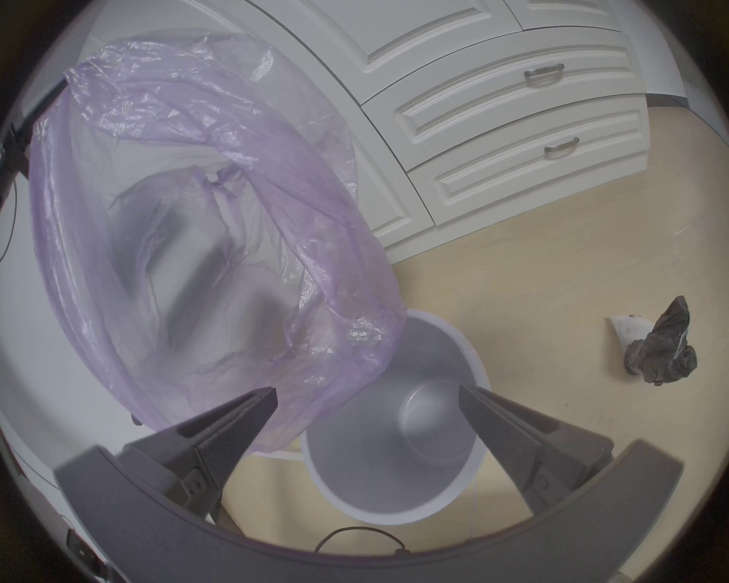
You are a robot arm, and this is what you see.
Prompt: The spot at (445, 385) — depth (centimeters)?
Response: Depth: 35.2 centimeters.

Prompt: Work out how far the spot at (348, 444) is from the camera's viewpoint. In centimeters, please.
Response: About 24.0 centimeters.

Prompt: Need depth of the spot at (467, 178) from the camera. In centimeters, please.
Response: Looks like 40.7 centimeters.

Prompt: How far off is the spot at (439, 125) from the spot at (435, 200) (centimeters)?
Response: About 19.1 centimeters.

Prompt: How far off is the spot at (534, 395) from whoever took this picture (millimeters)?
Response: Roughly 248 millimeters from the viewpoint.

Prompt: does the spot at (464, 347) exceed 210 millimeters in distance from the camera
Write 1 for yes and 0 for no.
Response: 0

